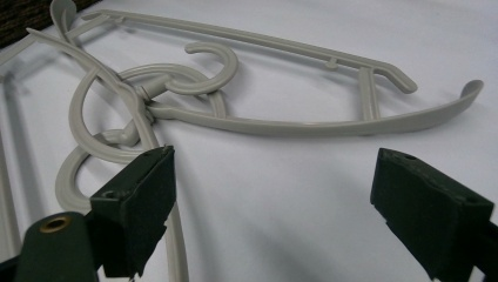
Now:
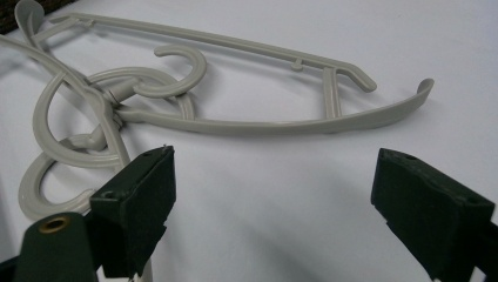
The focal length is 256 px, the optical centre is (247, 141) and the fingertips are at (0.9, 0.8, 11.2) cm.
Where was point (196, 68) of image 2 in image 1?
[227, 66]
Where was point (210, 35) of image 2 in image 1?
[242, 33]
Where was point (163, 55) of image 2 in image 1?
[194, 52]
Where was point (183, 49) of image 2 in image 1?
[214, 47]
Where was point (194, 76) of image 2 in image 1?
[225, 74]
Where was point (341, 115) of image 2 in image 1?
[379, 117]
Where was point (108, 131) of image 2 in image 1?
[142, 126]
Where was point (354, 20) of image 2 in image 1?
[390, 18]
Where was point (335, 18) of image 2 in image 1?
[369, 16]
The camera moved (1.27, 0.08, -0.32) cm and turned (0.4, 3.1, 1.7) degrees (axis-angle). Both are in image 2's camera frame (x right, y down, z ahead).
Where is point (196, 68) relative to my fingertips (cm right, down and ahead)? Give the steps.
In image 1: (227, 66)
Lens distortion: small
Without the rotation = (227, 66) rotated by (-0.4, -3.1, -1.7) degrees = (211, 68)
Disparity in x = 211 - 196 = 15 px
Pixels from centre = 211 - 247 = -36 px
Depth = (focal length · move right - pixels from centre · move ahead) / disparity = (256 · 1.27 - (-36) · (-0.32)) / 15 = (325.12 - 11.52) / 15 = 313.6 / 15 = 20.9 cm
Right of the camera = (x - centre x) · depth / focal length = (196 - 247) · 20.9 / 256 = -4.2 cm
Down from the camera = (y - centre y) · depth / focal length = (68 - 141) · 20.9 / 256 = -6.0 cm
Offset = (right, down, depth) - fingertips = (-4.2, -6.0, 20.9) - (0.9, 0.8, 11.2) = (-5.1, -6.8, 9.7) cm
If I closed now, would that point be between the fingertips? no
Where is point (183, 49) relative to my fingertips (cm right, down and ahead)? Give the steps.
In image 1: (214, 47)
Lens distortion: small
Without the rotation = (214, 47) rotated by (-0.4, -3.1, -1.7) degrees = (197, 49)
Disparity in x = 197 - 183 = 14 px
Pixels from centre = 197 - 247 = -50 px
Depth = (focal length · move right - pixels from centre · move ahead) / disparity = (256 · 1.27 - (-50) · (-0.32)) / 14 = (325.12 - 16) / 14 = 309.12 / 14 = 22.1 cm
Right of the camera = (x - centre x) · depth / focal length = (183 - 247) · 22.1 / 256 = -5.5 cm
Down from the camera = (y - centre y) · depth / focal length = (49 - 141) · 22.1 / 256 = -7.9 cm
Offset = (right, down, depth) - fingertips = (-5.5, -7.9, 22.1) - (0.9, 0.8, 11.2) = (-6.4, -8.7, 10.9) cm
If I closed now, would that point be between the fingertips? no
